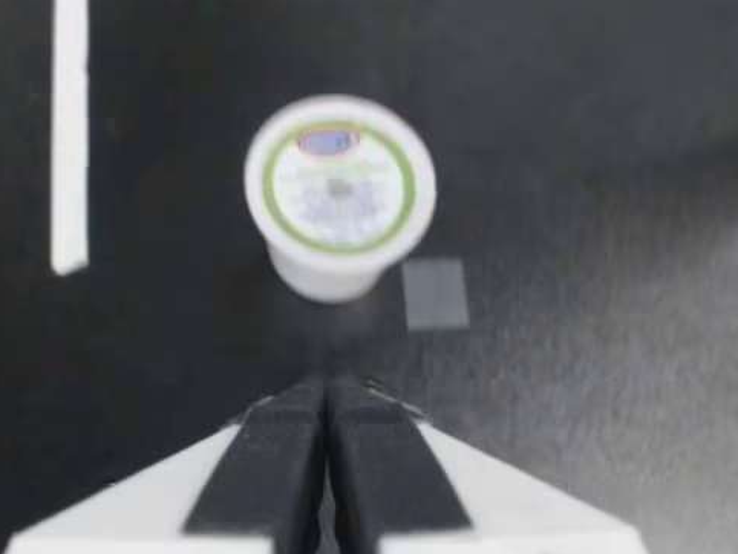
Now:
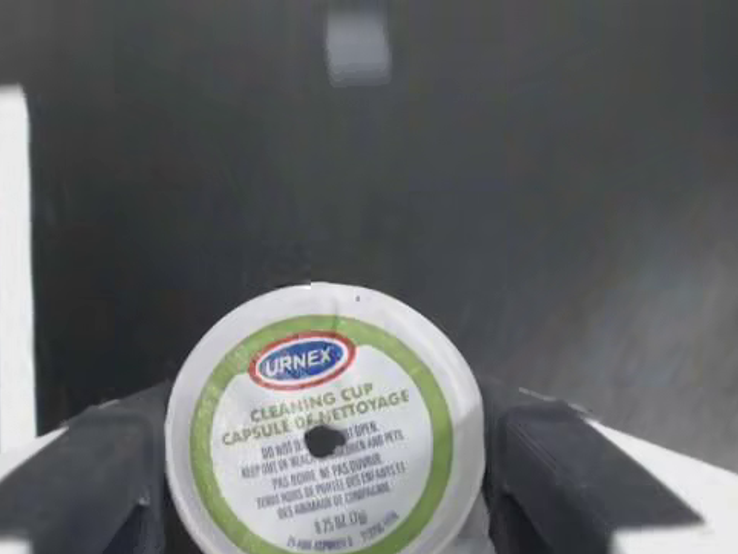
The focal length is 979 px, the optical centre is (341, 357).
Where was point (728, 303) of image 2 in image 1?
[701, 80]
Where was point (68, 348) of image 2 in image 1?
[118, 65]
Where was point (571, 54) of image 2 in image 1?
out of view
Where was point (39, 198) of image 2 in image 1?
out of view
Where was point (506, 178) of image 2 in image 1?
out of view
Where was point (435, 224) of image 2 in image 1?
out of view
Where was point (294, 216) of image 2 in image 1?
out of view
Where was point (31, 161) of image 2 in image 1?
out of view
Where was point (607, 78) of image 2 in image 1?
out of view
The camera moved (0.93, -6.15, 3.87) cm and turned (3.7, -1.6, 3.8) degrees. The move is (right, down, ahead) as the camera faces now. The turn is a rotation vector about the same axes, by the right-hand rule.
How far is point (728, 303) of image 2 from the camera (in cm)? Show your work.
Match in image 1: (701, 80)
Lens distortion: small
Without the rotation = (701, 80) rotated by (-3.7, 1.6, -3.8) degrees = (709, 121)
Disparity in y = 121 - 303 = -182 px
Pixels from centre = 121 - 357 = -236 px
Depth = (focal length * move down - pixels from centre * move ahead) / disparity = (979 * (-6.15) - (-236) * 3.87) / (-182) = (-6020.85 - (-913.32)) / (-182) = -5107.53 / (-182) = 28.1 cm
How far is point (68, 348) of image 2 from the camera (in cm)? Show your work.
Match in image 1: (118, 65)
Lens distortion: small
Without the rotation = (118, 65) rotated by (-3.7, 1.6, -3.8) degrees = (134, 148)
Disparity in y = 148 - 348 = -200 px
Pixels from centre = 148 - 357 = -209 px
Depth = (focal length * move down - pixels from centre * move ahead) / disparity = (979 * (-6.15) - (-209) * 3.87) / (-200) = (-6020.85 - (-808.83)) / (-200) = -5212.02 / (-200) = 26.1 cm
